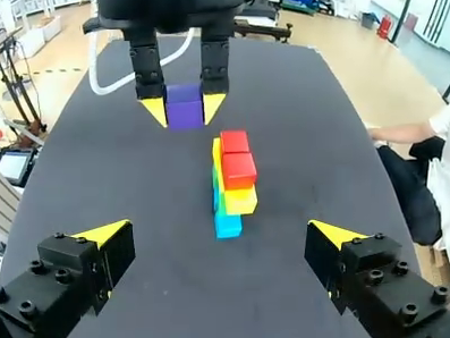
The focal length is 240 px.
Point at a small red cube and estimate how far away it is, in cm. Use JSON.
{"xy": [237, 166], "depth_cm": 24.4}
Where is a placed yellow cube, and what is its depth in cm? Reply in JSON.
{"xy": [239, 202], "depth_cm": 25.4}
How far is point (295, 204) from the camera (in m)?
0.35
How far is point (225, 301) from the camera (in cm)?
24.6
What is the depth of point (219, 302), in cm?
24.5
